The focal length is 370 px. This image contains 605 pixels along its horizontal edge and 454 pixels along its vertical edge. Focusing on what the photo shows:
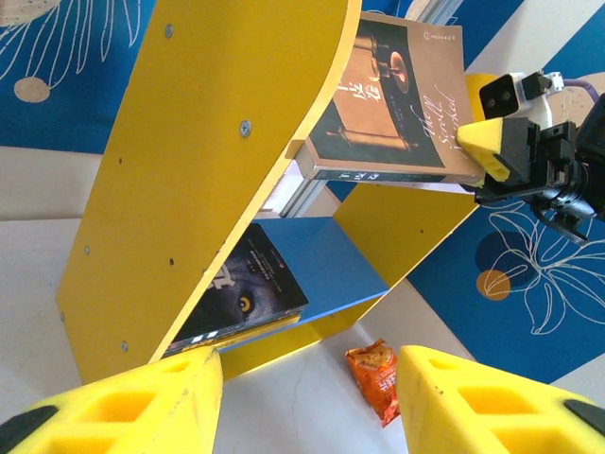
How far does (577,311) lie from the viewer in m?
0.64

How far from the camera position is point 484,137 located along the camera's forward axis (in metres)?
0.32

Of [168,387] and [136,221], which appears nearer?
[168,387]

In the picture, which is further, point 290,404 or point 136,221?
point 290,404

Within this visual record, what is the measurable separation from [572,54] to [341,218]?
499 mm

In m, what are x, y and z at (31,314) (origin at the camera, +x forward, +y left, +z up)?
(0.471, 0.347, -0.113)

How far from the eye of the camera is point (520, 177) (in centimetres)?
32.8

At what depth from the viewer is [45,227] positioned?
1.876ft

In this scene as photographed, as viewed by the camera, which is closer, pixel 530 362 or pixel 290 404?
pixel 290 404

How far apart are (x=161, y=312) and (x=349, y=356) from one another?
1.523ft

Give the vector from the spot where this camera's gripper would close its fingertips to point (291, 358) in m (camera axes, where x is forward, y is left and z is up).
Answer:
(0.561, 0.022, -0.198)

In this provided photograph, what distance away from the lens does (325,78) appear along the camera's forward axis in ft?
0.65

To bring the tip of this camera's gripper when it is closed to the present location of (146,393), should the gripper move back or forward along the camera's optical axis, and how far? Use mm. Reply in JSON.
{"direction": "back", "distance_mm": 22}

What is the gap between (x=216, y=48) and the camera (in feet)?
0.84

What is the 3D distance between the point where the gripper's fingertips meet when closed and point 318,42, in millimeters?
171

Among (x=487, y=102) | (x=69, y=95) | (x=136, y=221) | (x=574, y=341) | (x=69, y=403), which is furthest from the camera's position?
(x=574, y=341)

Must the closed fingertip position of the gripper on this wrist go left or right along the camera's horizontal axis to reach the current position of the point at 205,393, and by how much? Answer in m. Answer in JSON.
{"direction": "left", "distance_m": 0.023}

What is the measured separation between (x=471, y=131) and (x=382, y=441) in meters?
0.55

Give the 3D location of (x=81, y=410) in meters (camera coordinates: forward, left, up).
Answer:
(0.063, 0.038, -0.031)

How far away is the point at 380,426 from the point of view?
0.66 m

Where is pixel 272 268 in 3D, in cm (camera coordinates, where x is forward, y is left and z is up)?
(50.3, 4.1, -5.6)

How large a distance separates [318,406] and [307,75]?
0.56 metres

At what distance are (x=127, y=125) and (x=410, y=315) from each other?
2.289 ft

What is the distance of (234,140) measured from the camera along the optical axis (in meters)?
0.25

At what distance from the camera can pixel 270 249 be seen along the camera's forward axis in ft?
1.74

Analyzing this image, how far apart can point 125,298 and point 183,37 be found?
24.3 centimetres

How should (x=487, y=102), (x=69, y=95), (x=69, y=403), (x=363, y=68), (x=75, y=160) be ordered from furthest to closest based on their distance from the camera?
(x=75, y=160) → (x=69, y=95) → (x=487, y=102) → (x=363, y=68) → (x=69, y=403)
